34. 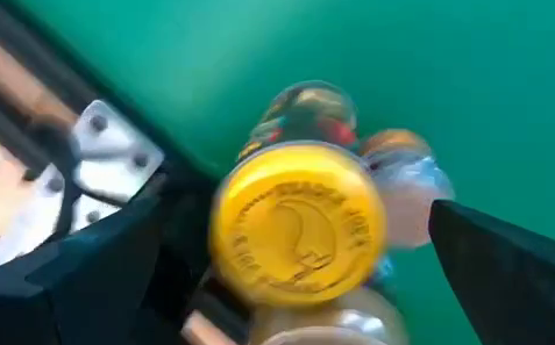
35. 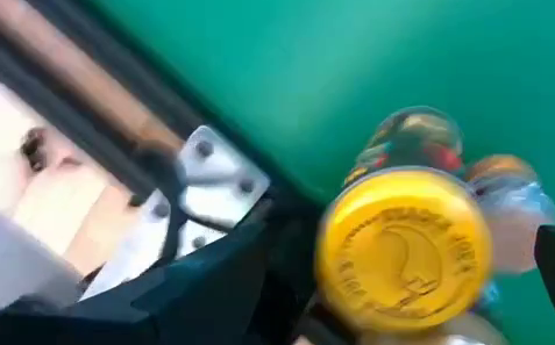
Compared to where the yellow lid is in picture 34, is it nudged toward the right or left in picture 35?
right

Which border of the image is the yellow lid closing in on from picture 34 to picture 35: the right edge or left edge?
right edge

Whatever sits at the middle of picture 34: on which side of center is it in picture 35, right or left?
right

